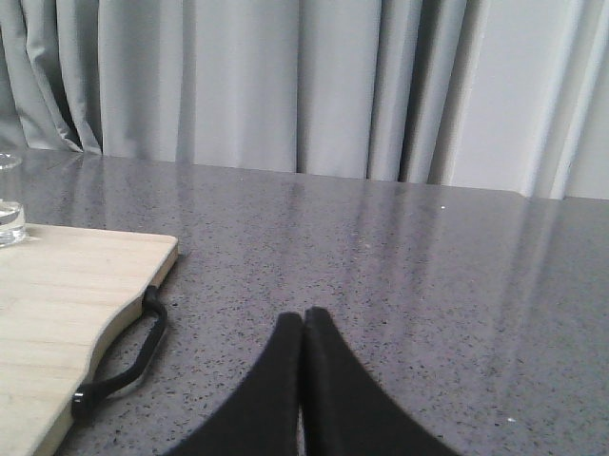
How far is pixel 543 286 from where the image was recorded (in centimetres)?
41.8

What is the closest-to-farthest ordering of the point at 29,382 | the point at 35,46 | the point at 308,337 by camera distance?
1. the point at 308,337
2. the point at 29,382
3. the point at 35,46

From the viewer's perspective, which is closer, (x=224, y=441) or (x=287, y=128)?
(x=224, y=441)

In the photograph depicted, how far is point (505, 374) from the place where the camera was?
0.953 feet

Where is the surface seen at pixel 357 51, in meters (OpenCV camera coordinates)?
(0.070, -0.237, 0.665)

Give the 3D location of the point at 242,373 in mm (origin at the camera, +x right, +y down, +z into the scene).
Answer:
(-37, 89, 266)

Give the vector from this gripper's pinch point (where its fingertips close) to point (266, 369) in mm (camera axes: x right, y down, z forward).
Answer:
(-8, -4, -32)

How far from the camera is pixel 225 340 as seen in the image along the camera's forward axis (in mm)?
294

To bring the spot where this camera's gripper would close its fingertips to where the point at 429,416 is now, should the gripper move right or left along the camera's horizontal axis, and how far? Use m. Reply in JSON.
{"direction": "right", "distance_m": 0.064}

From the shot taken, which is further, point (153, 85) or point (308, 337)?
point (153, 85)

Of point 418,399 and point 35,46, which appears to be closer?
point 418,399

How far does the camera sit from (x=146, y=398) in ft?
0.79

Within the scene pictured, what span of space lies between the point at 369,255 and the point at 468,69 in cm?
39.2

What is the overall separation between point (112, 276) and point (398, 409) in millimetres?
288

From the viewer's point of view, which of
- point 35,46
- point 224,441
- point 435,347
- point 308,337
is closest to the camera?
point 224,441

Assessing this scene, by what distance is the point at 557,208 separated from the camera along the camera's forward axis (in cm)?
67.3

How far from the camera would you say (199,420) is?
0.755 feet

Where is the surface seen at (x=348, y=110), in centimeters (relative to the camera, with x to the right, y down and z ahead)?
(6.1, -16.1, 69.6)

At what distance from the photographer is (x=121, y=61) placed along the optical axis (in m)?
0.66

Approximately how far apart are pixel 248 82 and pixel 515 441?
0.57 meters

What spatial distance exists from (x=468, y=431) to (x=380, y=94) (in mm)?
541

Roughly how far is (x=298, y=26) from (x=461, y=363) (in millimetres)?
534

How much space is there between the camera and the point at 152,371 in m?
0.26

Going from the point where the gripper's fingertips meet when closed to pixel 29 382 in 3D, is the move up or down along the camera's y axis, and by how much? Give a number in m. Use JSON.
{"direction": "down", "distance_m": 0.044}

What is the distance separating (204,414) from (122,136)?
56.2 centimetres

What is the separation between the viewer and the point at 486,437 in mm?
239

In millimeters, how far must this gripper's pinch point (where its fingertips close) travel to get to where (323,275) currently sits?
277
